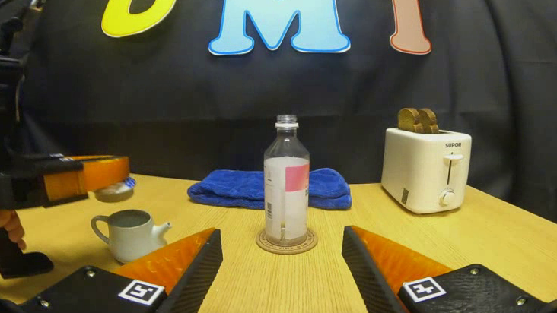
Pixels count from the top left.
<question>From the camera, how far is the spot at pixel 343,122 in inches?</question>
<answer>approximately 22 inches</answer>
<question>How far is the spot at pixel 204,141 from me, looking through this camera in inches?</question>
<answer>approximately 23 inches</answer>
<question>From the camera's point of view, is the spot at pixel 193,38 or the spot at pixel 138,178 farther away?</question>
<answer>the spot at pixel 138,178</answer>
